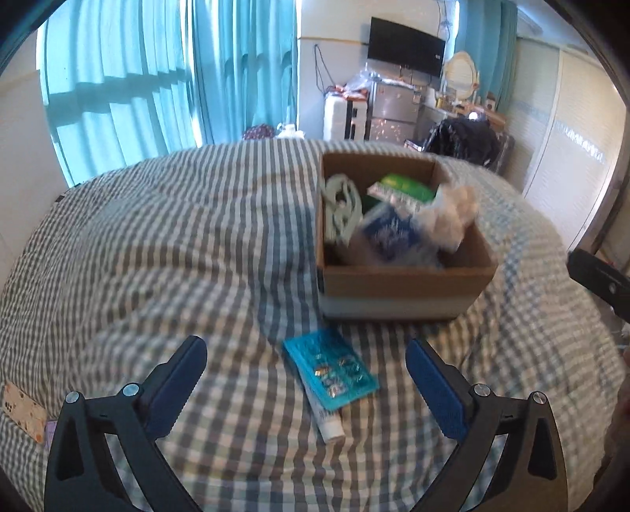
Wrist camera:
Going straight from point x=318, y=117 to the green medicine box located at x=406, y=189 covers 198.4 cm.
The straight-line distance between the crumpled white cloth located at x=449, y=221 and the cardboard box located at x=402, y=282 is 8.9 cm.
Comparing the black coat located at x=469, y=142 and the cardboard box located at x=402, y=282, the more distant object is the black coat.
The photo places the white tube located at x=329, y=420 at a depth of 18.6 cm.
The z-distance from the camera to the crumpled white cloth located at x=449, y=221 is 21.7 cm.
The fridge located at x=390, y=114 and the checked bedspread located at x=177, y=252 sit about 190.9 cm from each other.
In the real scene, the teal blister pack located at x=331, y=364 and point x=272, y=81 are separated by 228.2 cm, point to point.
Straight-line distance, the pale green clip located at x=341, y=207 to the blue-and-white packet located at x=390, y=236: 6.7 cm.
